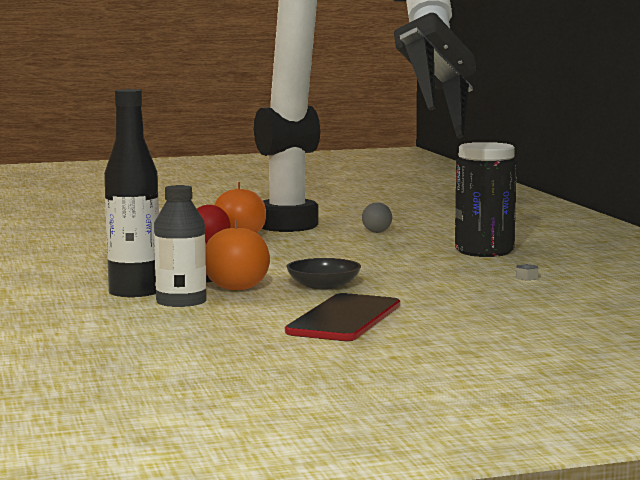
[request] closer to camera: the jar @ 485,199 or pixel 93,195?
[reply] Should be the jar @ 485,199.
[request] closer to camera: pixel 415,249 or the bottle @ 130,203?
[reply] Should be the bottle @ 130,203.
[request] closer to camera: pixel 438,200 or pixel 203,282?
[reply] Should be pixel 203,282.
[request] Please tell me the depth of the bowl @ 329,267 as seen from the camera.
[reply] Estimated at 1.58m.
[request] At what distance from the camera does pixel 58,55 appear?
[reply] Roughly 4.24m from the viewpoint.
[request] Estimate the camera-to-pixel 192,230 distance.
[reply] Maybe 1.44m.
